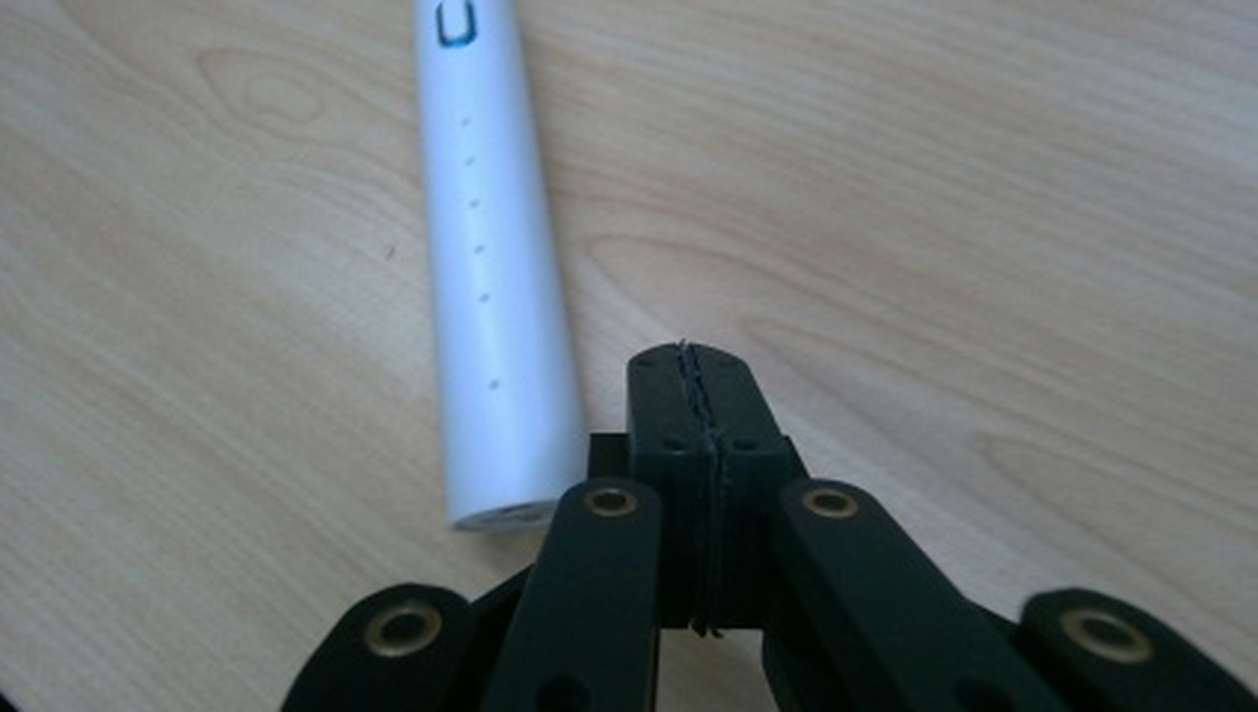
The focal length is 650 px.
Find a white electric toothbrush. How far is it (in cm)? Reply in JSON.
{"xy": [511, 422], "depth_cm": 11.5}
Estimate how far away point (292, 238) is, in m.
0.15
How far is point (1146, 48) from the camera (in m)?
0.15
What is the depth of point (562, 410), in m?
0.12
